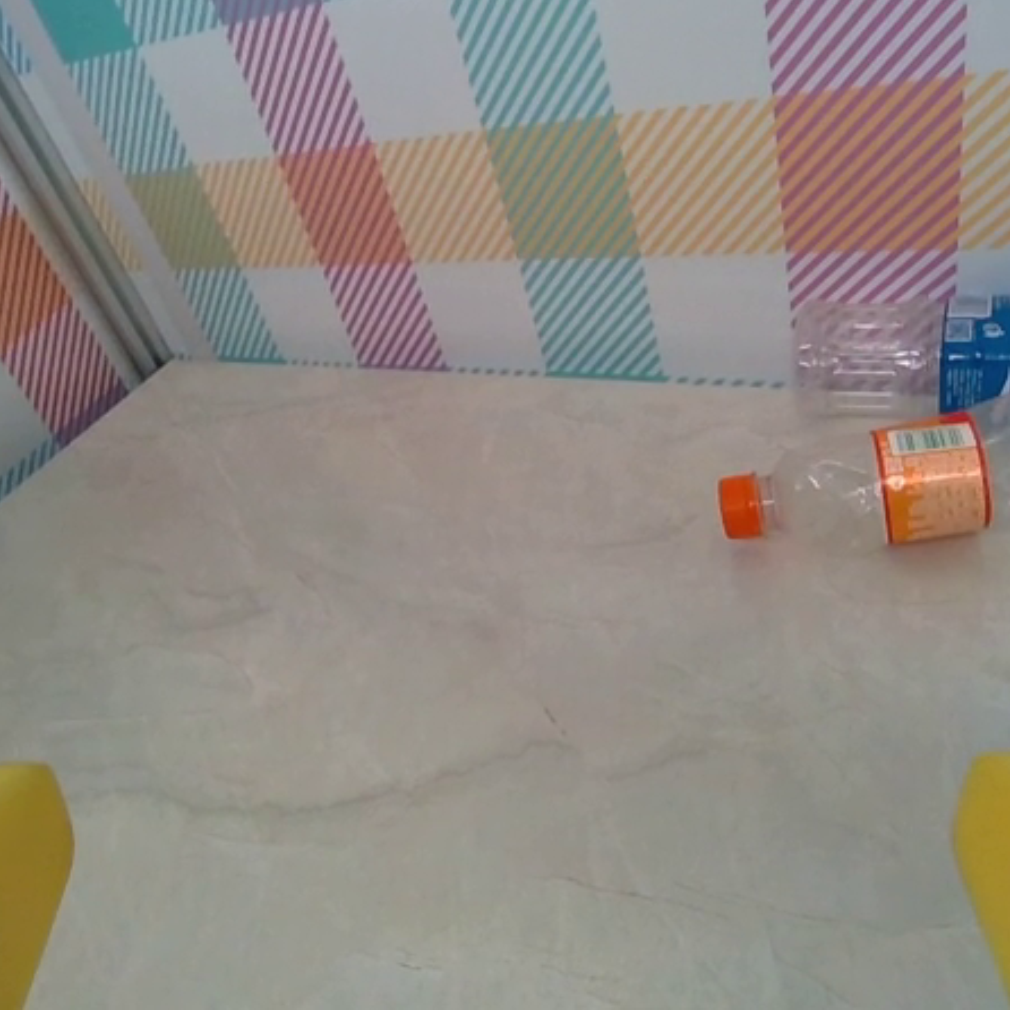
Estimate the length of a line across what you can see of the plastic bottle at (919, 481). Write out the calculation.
True span ≈ 4.9 cm
Edge pixels: (912, 425), (926, 537)
Apparent span = √((926 − 912)² + (537 − 425)²) = 113 px
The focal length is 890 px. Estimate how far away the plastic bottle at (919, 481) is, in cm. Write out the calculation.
Depth = focal length × true span ÷ apparent span = 890 × 4.9 ÷ 113 = 38.6 cm
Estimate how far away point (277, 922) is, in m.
0.351
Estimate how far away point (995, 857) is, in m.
0.087
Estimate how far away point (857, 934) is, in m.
0.291
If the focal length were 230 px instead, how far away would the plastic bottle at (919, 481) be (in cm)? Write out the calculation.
Depth = focal length × true span ÷ apparent span = 230 × 4.9 ÷ 113 = 10.0 cm
